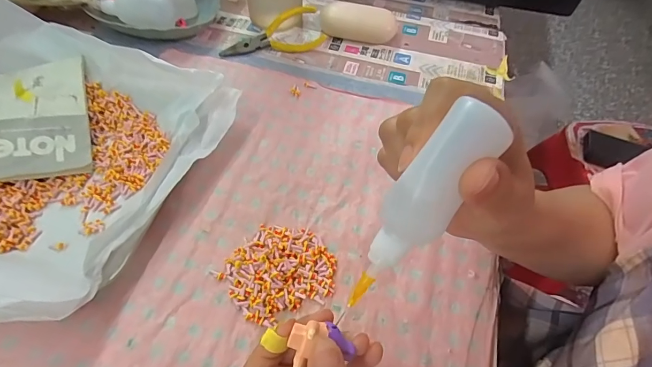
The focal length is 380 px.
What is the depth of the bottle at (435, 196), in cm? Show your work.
Endpoints: (495, 109), (335, 323)
Real size: about 11.5 cm
Size in pixels = sqrt((495 - 335)^2 + (323 - 109)^2) = 267 px
Depth = focal length * real size / size in pixels = 380 * 11.5 / 267 = 16.4 cm
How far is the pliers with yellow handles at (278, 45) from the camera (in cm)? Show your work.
Endpoints: (219, 55), (327, 38)
Real size: about 13.3 cm
Size in pixels = sqrt((327 - 219)^2 + (55 - 38)^2) = 109 px
Depth = focal length * real size / size in pixels = 380 * 13.3 / 109 = 46.4 cm
